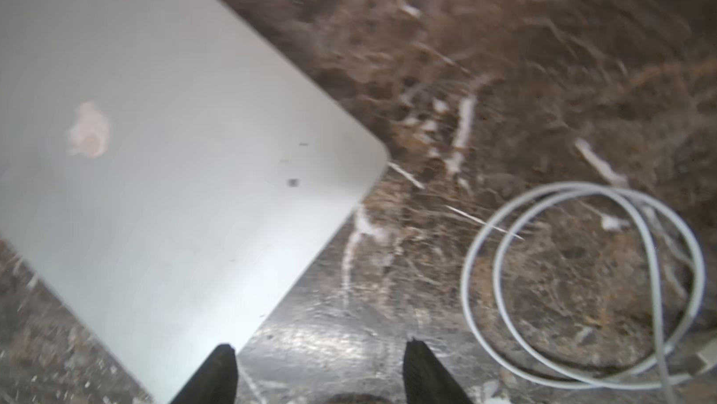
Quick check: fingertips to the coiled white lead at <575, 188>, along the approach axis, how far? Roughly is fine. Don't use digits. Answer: three inches
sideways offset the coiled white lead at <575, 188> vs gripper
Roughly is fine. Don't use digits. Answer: five inches right
